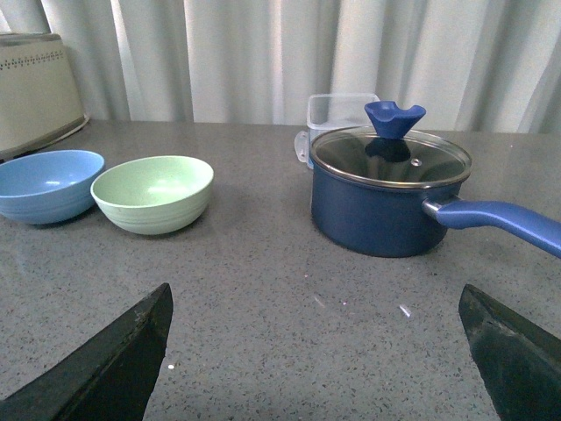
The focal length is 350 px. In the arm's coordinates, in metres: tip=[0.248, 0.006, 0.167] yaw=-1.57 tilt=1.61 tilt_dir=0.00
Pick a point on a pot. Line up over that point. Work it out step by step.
Pot: at (387, 201)
Where the gripper would land: below the image
Offset right in the image ≈ 0.089 m
Offset up in the image ≈ 0.214 m
Image right, in the arm's axes = (cos(yaw), sin(yaw)) = (cos(-1.57), sin(-1.57)) = (0.001, -1.000)
Image up, in the arm's axes = (-sin(yaw), cos(yaw)) = (1.000, 0.001)
Move = offset right * image right + offset up * image up = 0.089 * (0.001, -1.000) + 0.214 * (1.000, 0.001) = (0.214, -0.089) m
New position = tip + move = (0.248, 0.006) + (0.214, -0.089) = (0.462, -0.083) m
Distance to move = sqrt(0.214^2 + (-0.089)^2) = 0.232 m
Lined up before moving (within 0.02 m)? 0.232 >= 0.02, so no
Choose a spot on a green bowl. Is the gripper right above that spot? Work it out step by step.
Green bowl: at (154, 195)
Where the gripper would land: below the image
Offset right in the image ≈ -0.176 m
Offset up in the image ≈ 0.338 m
Image right, in the arm's axes = (cos(yaw), sin(yaw)) = (cos(-1.57), sin(-1.57)) = (0.001, -1.000)
Image up, in the arm's axes = (-sin(yaw), cos(yaw)) = (1.000, 0.001)
Move = offset right * image right + offset up * image up = -0.176 * (0.001, -1.000) + 0.338 * (1.000, 0.001) = (0.338, 0.176) m
New position = tip + move = (0.248, 0.006) + (0.338, 0.176) = (0.586, 0.182) m
Distance to move = sqrt(0.338^2 + 0.176^2) = 0.381 m
Lined up (within 0.02 m)? 0.381 >= 0.02, so no
